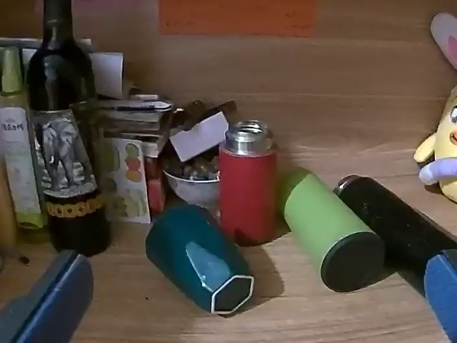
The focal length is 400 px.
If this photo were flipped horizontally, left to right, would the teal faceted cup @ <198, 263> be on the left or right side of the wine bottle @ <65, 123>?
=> left
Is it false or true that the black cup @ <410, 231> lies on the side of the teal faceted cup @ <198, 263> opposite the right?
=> false
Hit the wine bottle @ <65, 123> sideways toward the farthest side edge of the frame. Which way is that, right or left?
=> right
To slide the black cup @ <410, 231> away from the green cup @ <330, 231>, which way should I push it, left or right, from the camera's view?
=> right
